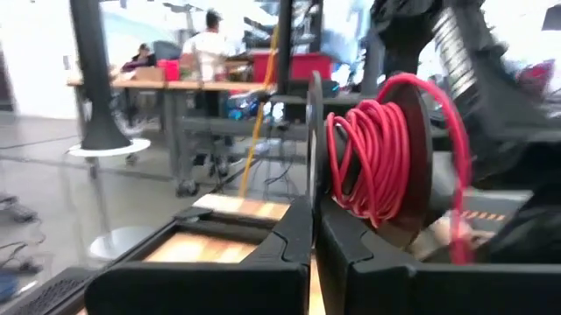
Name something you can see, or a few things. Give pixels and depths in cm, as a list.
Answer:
- reel [385, 157]: 11.2 cm

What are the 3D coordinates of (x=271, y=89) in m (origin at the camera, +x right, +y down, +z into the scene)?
(-0.038, -0.235, 0.946)

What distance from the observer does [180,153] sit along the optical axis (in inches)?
96.60

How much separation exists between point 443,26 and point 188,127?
2269mm

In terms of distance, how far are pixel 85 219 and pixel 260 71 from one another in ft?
5.463

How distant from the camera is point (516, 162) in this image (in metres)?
0.181

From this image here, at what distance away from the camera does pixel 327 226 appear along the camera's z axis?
7.7 centimetres

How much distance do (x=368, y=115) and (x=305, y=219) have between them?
2.51 inches

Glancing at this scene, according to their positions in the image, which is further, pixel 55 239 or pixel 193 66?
pixel 193 66

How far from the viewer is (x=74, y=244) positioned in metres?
1.749

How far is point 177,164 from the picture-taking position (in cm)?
248.4

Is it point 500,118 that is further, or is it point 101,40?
point 101,40

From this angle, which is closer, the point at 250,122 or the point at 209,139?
the point at 250,122

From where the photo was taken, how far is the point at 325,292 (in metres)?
0.079

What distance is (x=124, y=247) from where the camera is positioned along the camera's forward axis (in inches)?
66.39

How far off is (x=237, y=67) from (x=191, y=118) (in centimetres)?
56.7

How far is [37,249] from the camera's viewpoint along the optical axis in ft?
5.478

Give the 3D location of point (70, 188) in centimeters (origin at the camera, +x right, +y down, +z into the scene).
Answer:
(-194.8, 26.0, 257.9)
